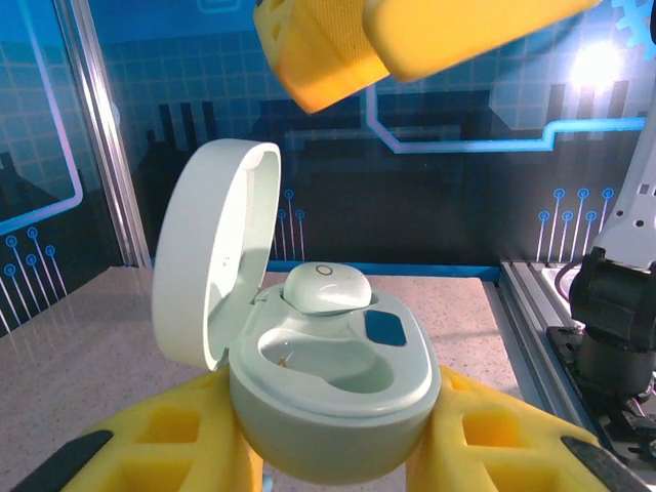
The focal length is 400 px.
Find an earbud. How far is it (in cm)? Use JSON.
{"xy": [320, 289], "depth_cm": 9.1}
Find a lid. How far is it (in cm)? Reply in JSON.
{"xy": [190, 296], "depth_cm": 7.0}
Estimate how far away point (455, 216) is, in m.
0.705
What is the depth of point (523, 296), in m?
0.606
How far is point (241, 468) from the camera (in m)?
0.067
